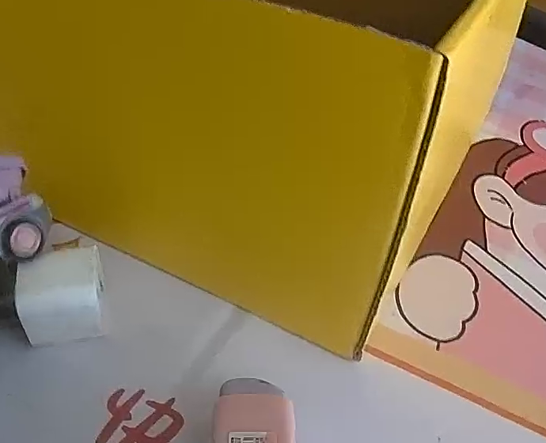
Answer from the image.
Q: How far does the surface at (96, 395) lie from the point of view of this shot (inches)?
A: ~7.3 inches
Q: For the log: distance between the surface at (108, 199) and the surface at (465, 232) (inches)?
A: ~6.1 inches
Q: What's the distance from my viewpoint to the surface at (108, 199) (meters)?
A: ~0.213 meters
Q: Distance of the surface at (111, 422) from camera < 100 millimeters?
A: No
